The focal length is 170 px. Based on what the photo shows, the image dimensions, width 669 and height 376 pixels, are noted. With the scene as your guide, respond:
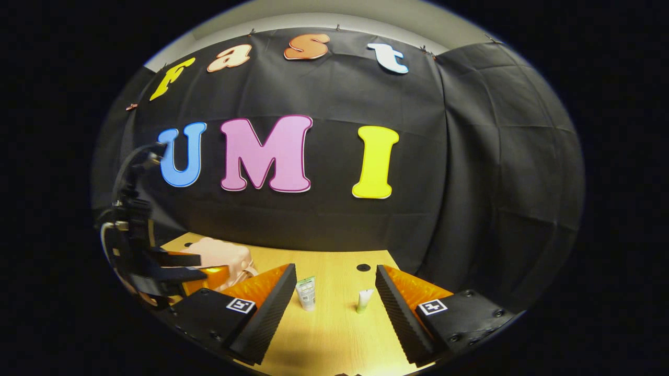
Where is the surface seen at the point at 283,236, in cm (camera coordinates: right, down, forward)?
(-22.2, 21.2, 66.0)

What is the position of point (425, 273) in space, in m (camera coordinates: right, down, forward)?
(0.488, 0.500, 0.718)

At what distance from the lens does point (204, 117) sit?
18.12 inches

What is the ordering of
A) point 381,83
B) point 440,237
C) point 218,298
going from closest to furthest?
point 218,298
point 381,83
point 440,237

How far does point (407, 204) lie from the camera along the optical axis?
2.224ft

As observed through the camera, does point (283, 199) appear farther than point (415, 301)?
Yes

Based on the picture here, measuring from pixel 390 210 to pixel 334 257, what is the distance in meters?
0.33

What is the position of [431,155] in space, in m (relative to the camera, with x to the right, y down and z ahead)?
(0.428, -0.185, 0.645)

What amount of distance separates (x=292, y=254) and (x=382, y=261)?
1.282ft

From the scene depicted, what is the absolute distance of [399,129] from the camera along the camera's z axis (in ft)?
1.97

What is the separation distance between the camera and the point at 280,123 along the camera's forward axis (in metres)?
0.53

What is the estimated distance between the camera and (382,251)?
0.72 metres

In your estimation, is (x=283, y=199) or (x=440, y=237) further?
(x=440, y=237)

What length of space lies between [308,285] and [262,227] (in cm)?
39.6

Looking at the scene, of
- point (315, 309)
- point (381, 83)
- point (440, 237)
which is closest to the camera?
point (315, 309)

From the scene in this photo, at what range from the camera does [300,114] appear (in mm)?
535

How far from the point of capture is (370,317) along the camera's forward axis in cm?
32.6

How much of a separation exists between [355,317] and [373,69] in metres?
1.03

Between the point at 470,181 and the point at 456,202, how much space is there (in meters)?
0.13

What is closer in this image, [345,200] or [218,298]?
[218,298]

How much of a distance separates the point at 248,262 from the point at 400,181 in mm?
655

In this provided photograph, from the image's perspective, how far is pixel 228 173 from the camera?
0.55 m

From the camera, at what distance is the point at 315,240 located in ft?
2.23
